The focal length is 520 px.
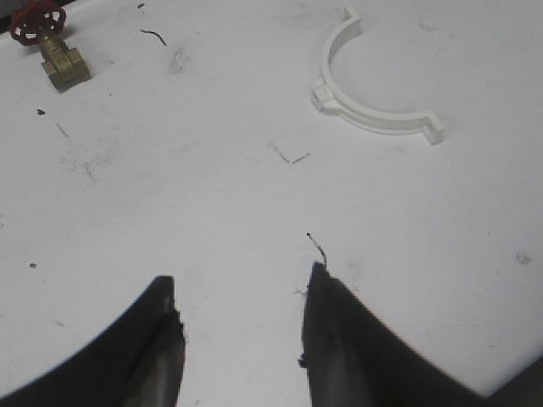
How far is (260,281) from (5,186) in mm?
222

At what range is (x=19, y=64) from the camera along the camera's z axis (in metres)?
0.473

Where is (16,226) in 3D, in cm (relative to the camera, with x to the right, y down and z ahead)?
(-19.6, 1.8, 39.4)

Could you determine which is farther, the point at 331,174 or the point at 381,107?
the point at 381,107

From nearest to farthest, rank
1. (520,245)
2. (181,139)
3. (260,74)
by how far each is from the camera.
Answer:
(520,245)
(181,139)
(260,74)

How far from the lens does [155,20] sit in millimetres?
495

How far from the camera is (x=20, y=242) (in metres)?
0.387

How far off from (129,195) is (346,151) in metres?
0.175

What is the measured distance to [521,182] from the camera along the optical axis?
395mm

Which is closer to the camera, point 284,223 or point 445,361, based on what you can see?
point 445,361

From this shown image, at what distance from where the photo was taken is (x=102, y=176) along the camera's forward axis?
0.413 m

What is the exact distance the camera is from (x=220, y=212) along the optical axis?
0.394 m

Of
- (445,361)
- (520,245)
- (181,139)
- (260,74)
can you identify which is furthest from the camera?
(260,74)

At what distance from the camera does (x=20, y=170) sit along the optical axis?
0.418m

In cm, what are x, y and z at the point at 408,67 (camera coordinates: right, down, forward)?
(11.8, -11.8, 45.4)

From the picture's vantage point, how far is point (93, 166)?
1.371ft

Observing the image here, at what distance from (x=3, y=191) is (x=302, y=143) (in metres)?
0.243

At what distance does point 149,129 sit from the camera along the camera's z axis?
434 mm

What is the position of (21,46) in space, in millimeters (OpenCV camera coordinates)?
(-237, -149, 483)

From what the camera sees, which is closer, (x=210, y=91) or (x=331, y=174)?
(x=331, y=174)

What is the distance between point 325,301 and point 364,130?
13.03 inches

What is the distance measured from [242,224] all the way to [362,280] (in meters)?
0.095

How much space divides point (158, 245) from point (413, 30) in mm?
297
